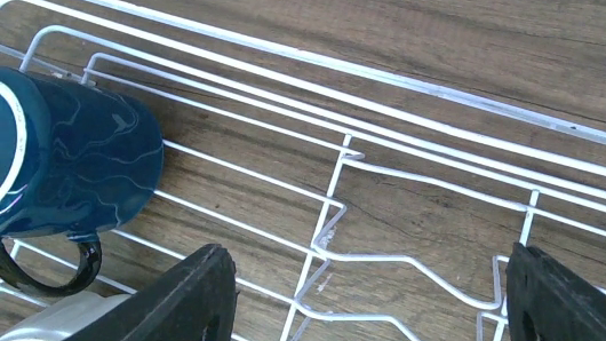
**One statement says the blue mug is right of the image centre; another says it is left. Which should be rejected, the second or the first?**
The first.

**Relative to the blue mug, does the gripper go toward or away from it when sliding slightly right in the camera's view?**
Away from.

